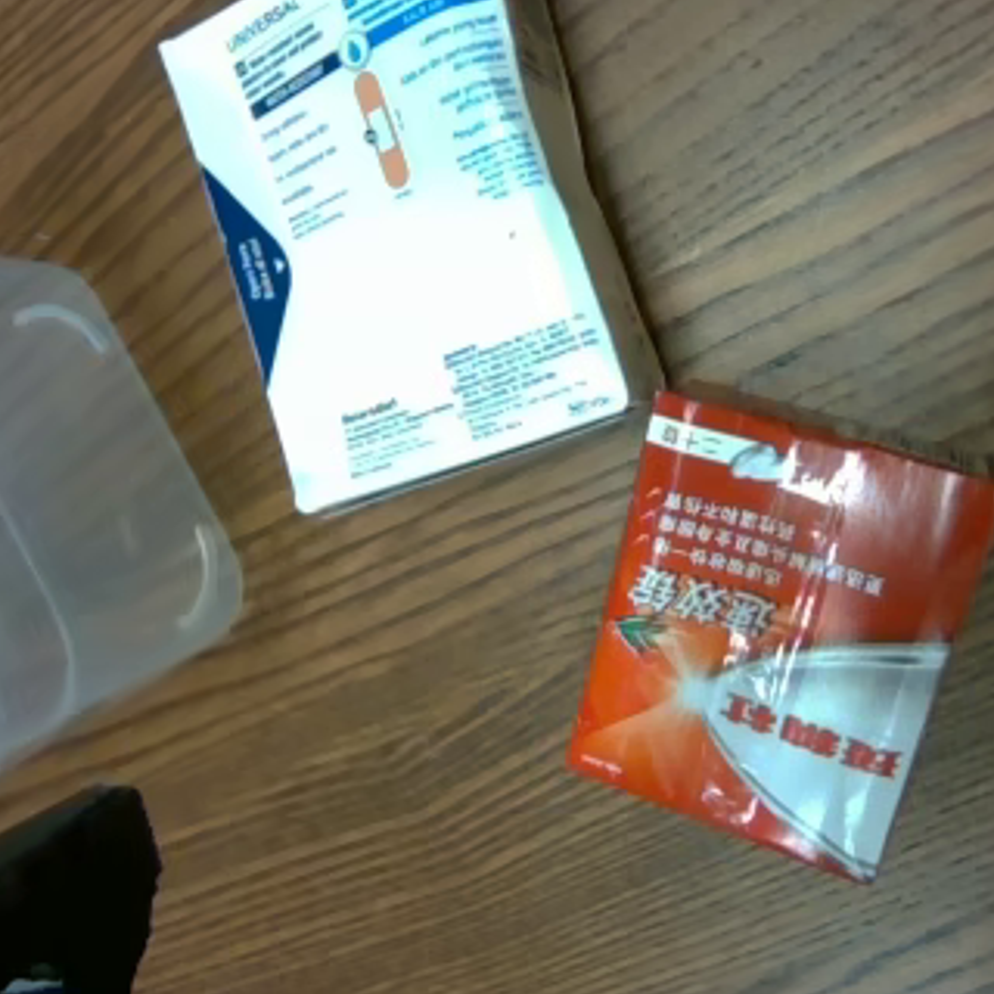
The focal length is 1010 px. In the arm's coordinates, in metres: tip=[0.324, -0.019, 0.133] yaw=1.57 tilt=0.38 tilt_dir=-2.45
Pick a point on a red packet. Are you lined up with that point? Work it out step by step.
Red packet: at (802, 545)
Spot straight below the gripper: (760, 572)
Error right in the image ≈ 0.008 m
Error up in the image ≈ 0.006 m
Image right, in the arm's axes = (cos(yaw), sin(yaw)) = (cos(1.57), sin(1.57)) = (0.001, 1.000)
Image up, in the arm's axes = (-sin(yaw), cos(yaw)) = (-1.000, 0.001)
Move = error right × image right + error up × image up = 0.008 × (0.001, 1.000) + 0.006 × (-1.000, 0.001) = (-0.006, 0.008) m
Target = tip + move = (0.324, -0.019) + (-0.006, 0.008) = (0.318, -0.011) m
Distance to move = √((-0.006)² + 0.008²) = 0.010 m
Lined up (within 0.02 m)? 0.010 < 0.02, so yes
